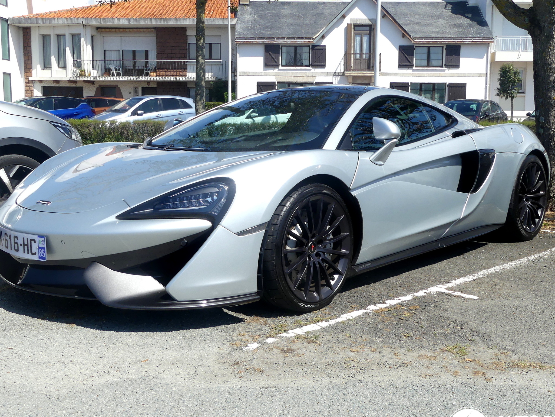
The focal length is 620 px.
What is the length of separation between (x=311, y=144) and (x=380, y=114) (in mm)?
782

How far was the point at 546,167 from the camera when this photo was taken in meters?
5.70

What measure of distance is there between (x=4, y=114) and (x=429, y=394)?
4.41 meters

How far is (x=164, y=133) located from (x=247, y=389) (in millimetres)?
2499

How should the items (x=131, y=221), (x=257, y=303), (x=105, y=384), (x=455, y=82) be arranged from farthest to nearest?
(x=455, y=82), (x=257, y=303), (x=131, y=221), (x=105, y=384)

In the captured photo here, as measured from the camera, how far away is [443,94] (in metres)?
38.7

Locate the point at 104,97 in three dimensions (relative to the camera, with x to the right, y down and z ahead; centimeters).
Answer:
(-792, -505, 2835)

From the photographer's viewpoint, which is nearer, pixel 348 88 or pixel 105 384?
pixel 105 384

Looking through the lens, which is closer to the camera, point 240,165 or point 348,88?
point 240,165

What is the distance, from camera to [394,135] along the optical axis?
377cm

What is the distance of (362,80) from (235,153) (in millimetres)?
37097

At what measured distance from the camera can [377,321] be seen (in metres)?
3.50

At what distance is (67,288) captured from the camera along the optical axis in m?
3.16

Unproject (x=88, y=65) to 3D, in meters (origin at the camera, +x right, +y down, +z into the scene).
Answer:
(-11.88, -8.96, 38.91)

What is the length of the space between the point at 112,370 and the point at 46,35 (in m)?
40.4

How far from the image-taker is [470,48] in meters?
37.8

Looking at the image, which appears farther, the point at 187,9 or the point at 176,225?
the point at 187,9

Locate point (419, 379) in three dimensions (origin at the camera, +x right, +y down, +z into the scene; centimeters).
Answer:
(62, 74, 275)

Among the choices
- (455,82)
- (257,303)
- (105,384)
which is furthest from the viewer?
(455,82)

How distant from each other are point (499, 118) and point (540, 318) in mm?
21124

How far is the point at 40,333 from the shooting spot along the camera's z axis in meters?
3.19

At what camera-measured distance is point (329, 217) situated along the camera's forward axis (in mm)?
3624

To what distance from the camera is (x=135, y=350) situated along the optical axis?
119 inches
